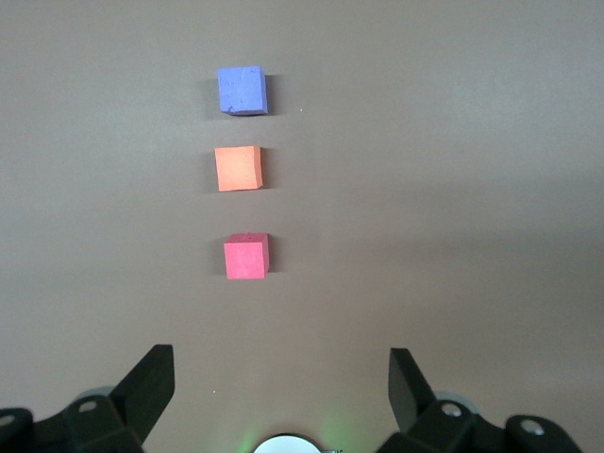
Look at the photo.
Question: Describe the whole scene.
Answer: Three small cubes, blue, orange and pink, sit in a loose column on a plain grey surface. Two black gripper fingers reach in from the bottom corners, with a white rounded object and a faint green glow between them at the bottom edge.

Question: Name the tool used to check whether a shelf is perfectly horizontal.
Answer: A spirit level is used to check whether a shelf is perfectly horizontal.

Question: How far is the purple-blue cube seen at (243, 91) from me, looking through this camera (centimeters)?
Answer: ~51.6 centimetres

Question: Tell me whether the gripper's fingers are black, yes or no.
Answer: Yes, the gripper's fingers are black.

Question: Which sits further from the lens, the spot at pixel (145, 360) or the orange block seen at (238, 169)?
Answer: the orange block seen at (238, 169)

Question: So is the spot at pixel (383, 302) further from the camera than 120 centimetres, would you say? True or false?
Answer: false

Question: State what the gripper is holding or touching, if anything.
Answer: The gripper isn't holding or touching any of the objects on the surface.

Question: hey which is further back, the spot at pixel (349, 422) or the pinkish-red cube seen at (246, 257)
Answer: the spot at pixel (349, 422)

